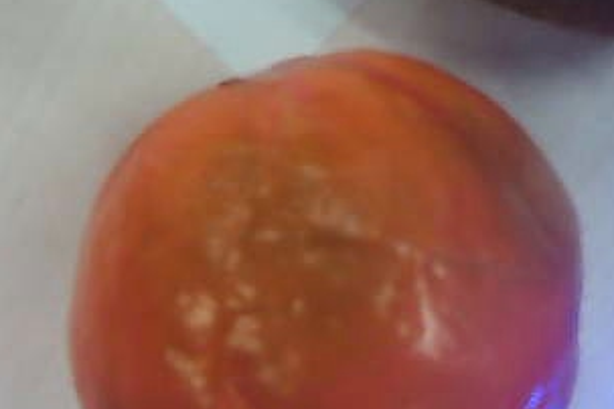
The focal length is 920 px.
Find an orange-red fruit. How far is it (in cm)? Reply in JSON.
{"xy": [329, 286], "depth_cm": 11.5}
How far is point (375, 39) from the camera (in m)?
0.186
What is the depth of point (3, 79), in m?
0.180
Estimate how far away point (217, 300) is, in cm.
11.7
